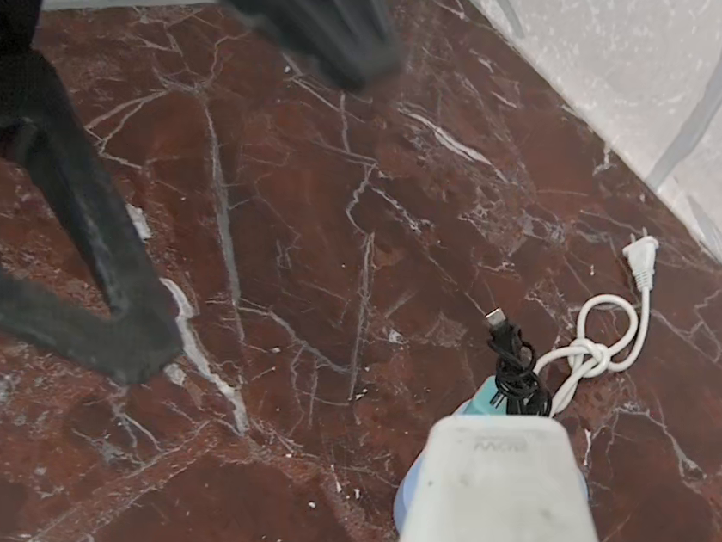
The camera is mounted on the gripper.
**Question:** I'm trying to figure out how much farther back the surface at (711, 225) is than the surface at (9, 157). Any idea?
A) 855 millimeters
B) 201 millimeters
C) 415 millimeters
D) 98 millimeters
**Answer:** C) 415 millimeters

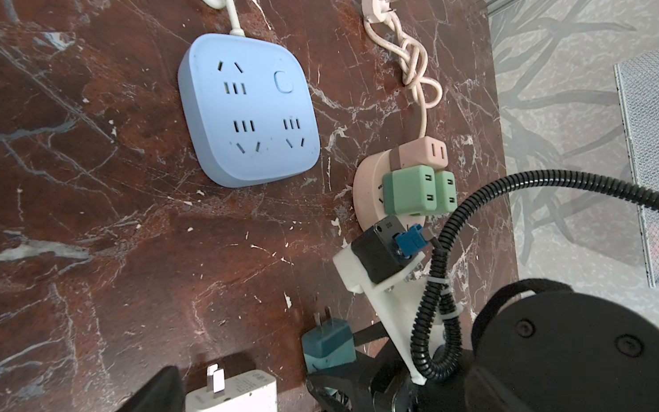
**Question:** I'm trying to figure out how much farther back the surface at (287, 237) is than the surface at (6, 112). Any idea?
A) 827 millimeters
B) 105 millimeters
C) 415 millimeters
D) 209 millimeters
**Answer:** B) 105 millimeters

